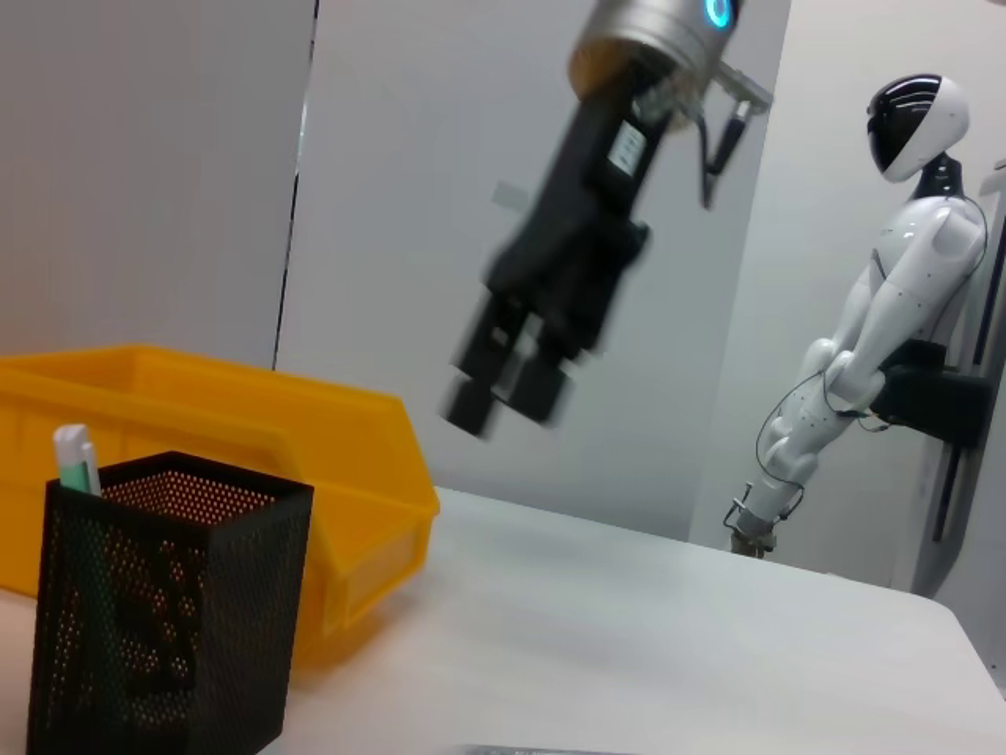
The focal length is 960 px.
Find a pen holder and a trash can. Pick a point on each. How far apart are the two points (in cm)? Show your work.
Pen holder: at (175, 631), depth ~ 34.1 cm
Trash can: at (238, 427), depth ~ 44.1 cm
Offset across the image ~ 6.7 cm
Depth offset = 44.1 - 34.1 = 10.0 cm
Total distance = sqrt(offset across the image**2 + depth offset**2) = sqrt(6.7**2 + 10.0**2) = 12.0 cm
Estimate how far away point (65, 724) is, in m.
0.361
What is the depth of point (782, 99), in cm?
232.6
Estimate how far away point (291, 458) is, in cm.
43.3
